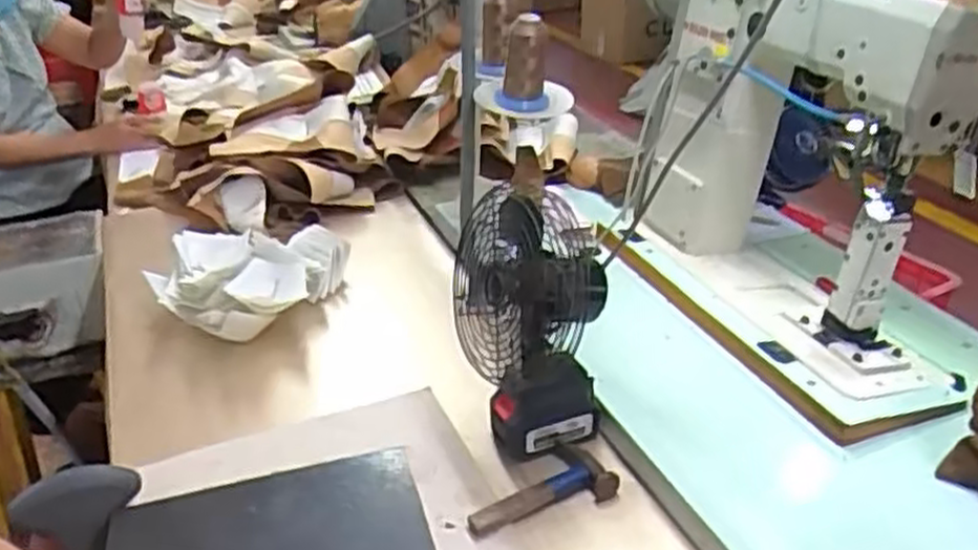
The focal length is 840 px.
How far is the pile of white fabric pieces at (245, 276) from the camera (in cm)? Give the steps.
Endpoints: (141, 272), (347, 262)
True size ~ 29.3 cm
Size in pixels = sqrt((347 - 141)**2 + (272 - 262)**2) = 206 px
Depth = focal length * true size / size in pixels = 840 * 29.3 / 206 = 119.5 cm
